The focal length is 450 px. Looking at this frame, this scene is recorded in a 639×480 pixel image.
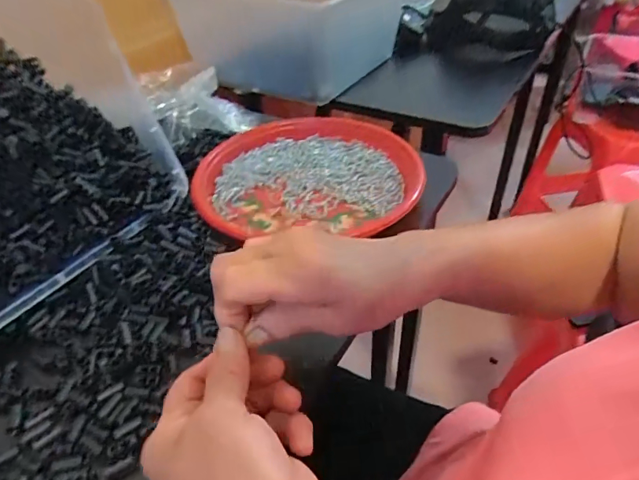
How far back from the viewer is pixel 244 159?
1.720 ft

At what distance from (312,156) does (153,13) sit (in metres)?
0.384

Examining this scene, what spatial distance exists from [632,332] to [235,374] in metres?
0.217

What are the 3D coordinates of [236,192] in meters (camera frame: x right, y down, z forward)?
(-0.091, -0.052, 0.490)

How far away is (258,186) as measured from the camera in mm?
501

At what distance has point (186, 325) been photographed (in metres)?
0.353

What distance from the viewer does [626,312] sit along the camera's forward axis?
0.345 meters

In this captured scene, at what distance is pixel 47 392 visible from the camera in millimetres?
312

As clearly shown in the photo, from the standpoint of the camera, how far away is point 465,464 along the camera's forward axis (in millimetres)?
271

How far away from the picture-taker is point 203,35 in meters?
0.702

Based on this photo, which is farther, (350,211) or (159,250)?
(350,211)

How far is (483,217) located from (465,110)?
47.9 cm

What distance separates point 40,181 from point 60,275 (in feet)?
0.293

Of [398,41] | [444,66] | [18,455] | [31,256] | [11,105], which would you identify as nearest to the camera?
[18,455]

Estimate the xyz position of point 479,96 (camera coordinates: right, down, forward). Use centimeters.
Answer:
(42.1, -37.9, 119.0)

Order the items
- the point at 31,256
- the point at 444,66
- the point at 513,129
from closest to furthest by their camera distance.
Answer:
the point at 31,256
the point at 444,66
the point at 513,129

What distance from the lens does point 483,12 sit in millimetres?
964

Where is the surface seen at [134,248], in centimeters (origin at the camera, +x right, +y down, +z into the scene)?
(-16.5, 0.7, 40.1)

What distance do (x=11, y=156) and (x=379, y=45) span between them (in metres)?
0.591

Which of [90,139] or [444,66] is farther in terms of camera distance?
[444,66]

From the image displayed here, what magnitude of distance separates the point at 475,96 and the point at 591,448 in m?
1.122

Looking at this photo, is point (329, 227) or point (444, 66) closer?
point (329, 227)

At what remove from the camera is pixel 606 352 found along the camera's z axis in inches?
9.81
